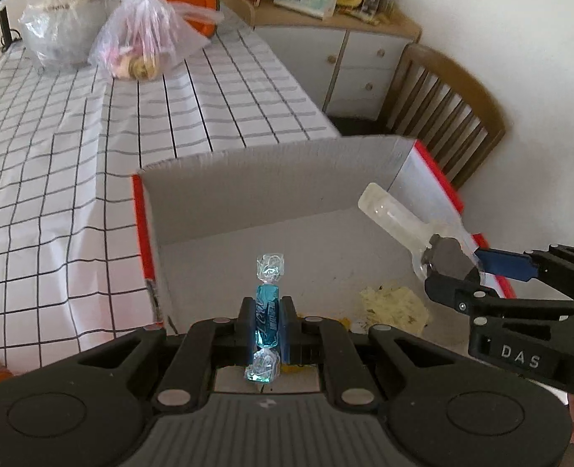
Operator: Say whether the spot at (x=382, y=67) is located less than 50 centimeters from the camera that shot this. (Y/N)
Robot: N
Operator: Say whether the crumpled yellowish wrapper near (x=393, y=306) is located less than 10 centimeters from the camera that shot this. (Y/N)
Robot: N
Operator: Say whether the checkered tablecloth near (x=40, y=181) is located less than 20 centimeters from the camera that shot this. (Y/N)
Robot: N
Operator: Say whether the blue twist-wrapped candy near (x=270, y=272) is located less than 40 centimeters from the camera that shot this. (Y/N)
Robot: Y
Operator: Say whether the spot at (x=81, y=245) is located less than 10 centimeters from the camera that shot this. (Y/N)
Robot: N
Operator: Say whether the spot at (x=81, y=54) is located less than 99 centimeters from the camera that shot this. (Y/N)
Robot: Y
